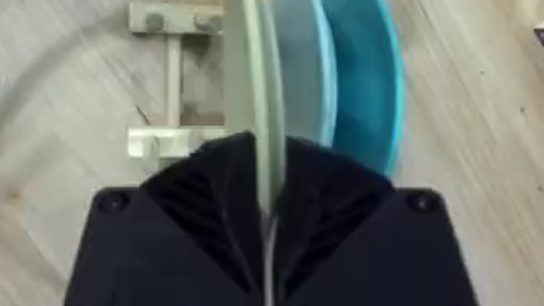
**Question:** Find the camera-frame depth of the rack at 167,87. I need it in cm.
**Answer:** I'd say 34.0 cm.

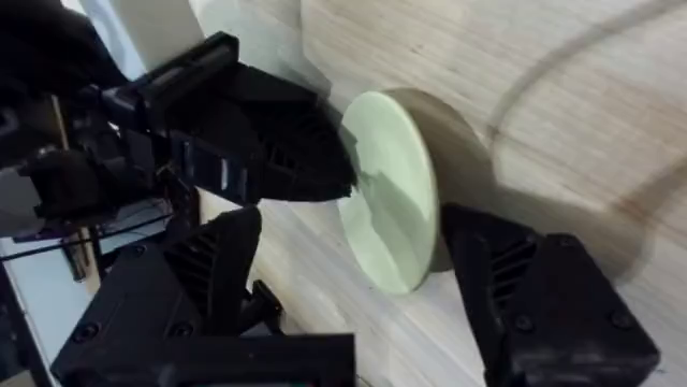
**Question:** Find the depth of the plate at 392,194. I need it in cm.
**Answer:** I'd say 21.1 cm.

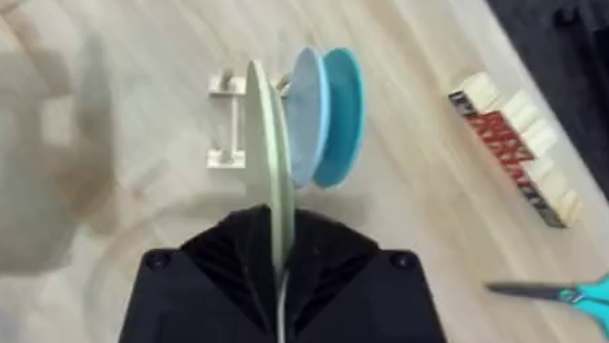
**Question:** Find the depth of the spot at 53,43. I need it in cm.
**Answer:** I'd say 43.1 cm.

